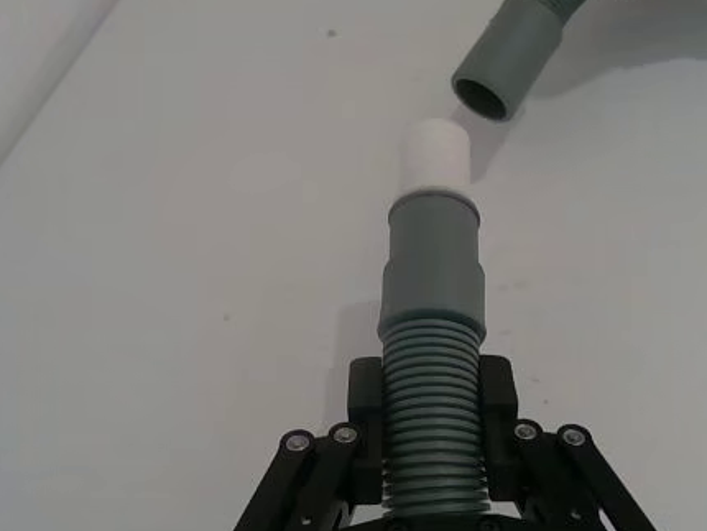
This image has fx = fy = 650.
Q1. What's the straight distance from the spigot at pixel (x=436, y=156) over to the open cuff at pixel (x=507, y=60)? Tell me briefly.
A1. Looks like 8.2 cm.

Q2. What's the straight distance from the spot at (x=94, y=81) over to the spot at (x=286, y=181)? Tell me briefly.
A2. Looks like 13.1 cm.

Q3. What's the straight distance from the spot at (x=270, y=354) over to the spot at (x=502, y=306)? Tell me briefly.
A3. Looks like 8.4 cm.

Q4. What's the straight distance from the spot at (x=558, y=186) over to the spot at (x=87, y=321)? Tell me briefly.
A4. Looks like 18.9 cm.

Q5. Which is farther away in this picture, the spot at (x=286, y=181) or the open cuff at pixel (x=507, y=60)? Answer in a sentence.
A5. The spot at (x=286, y=181) is the farther one.

